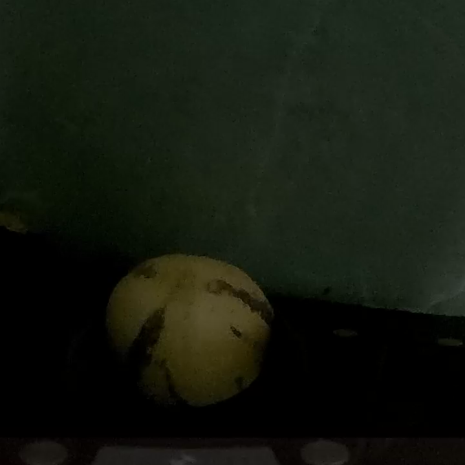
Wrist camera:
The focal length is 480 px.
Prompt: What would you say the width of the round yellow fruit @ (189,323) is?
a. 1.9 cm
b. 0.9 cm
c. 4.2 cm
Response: c

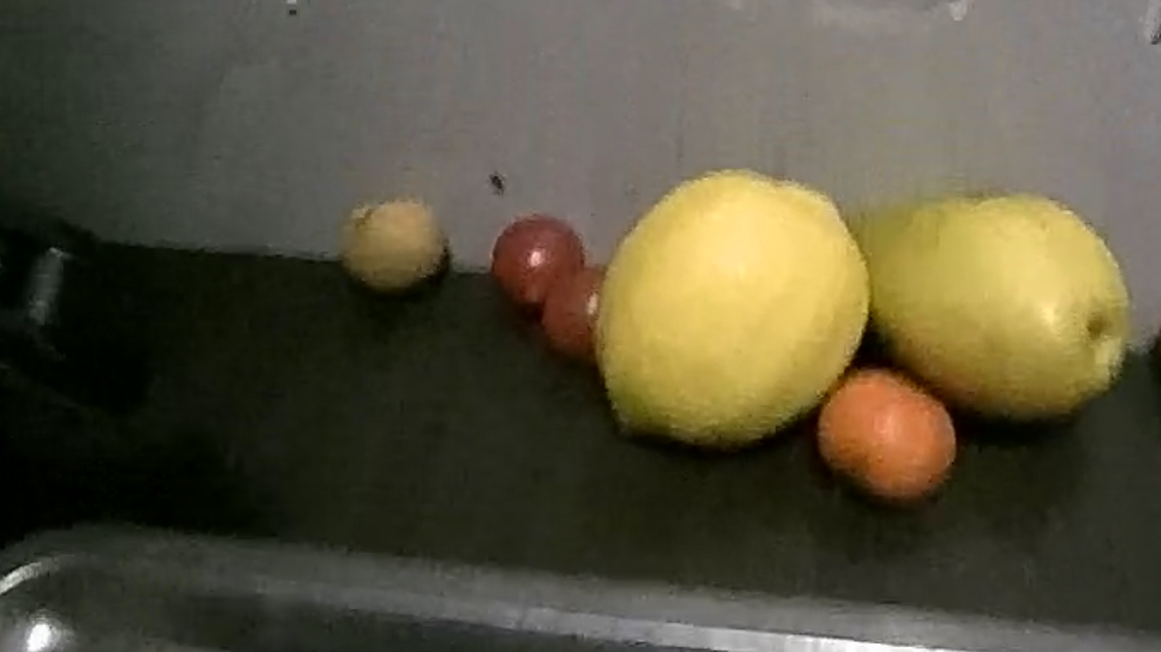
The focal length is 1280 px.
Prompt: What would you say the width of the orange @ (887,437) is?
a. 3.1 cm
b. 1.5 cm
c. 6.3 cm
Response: a

